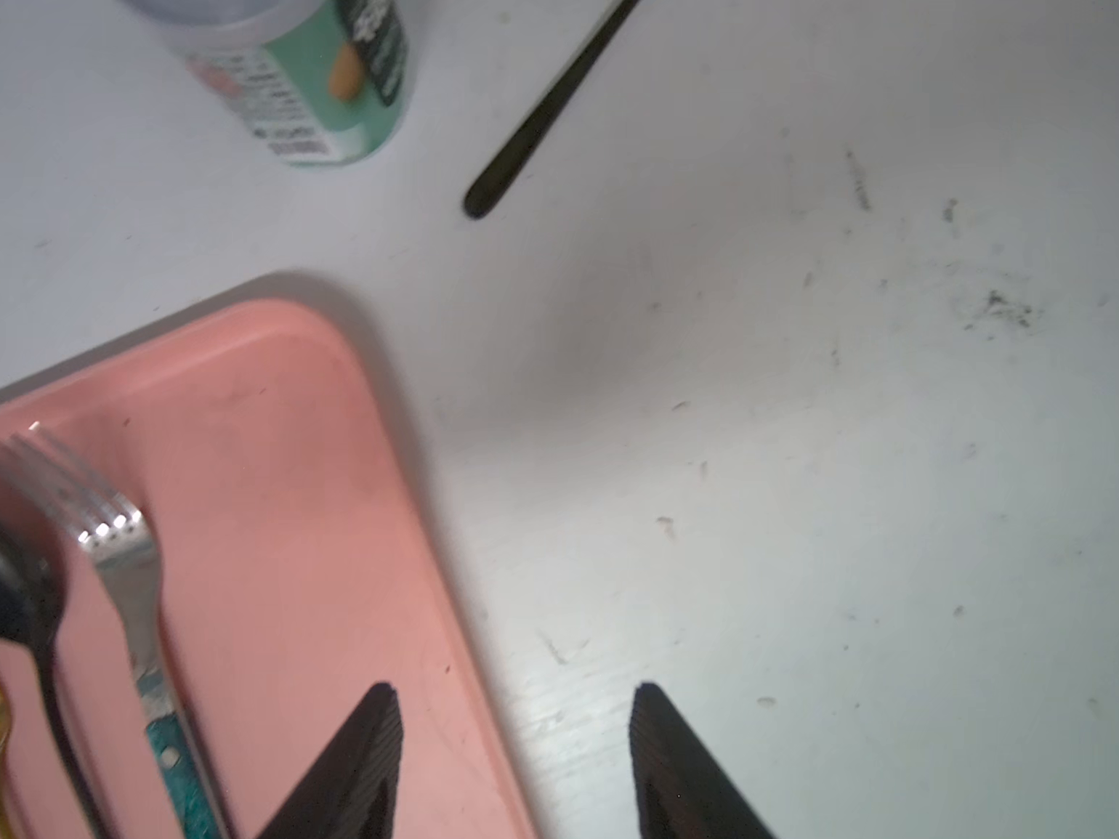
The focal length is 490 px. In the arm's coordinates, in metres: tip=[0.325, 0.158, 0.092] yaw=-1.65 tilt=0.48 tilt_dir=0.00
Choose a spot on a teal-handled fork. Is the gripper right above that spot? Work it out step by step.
Teal-handled fork: pixel (130, 573)
Spot straight below the gripper: (525, 583)
Offset right in the picture ≈ -0.146 m
Offset up in the picture ≈ 0.002 m
Picture right, in the arm's axes = (cos(yaw), sin(yaw)) = (cos(-1.65), sin(-1.65)) = (-0.079, -0.997)
Picture up, in the arm's axes = (-sin(yaw), cos(yaw)) = (0.997, -0.079)
Move = offset right × picture right + offset up × picture up = -0.146 × (-0.079, -0.997) + 0.002 × (0.997, -0.079) = (0.014, 0.145) m
New position = tip + move = (0.325, 0.158) + (0.014, 0.145) = (0.339, 0.303) m
Length of the move = √(0.014² + 0.145²) = 0.146 m
Lined up (within 0.02 m)? 0.146 ≥ 0.02, so no
